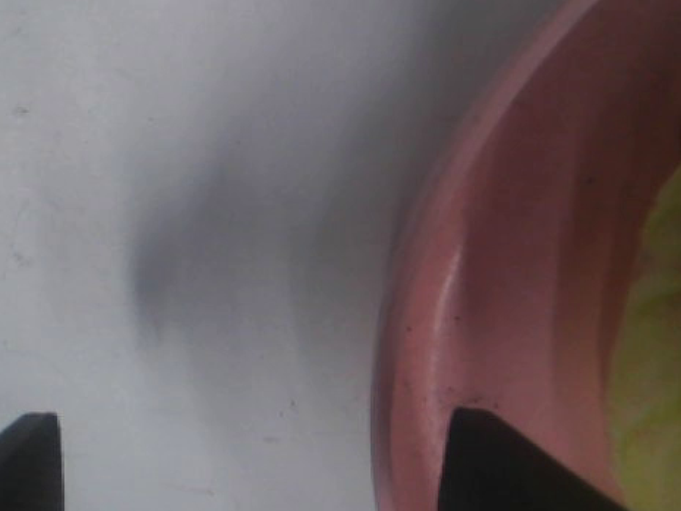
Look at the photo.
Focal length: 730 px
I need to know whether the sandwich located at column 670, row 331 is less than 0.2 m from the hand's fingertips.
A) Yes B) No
A
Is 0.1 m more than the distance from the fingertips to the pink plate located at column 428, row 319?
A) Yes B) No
A
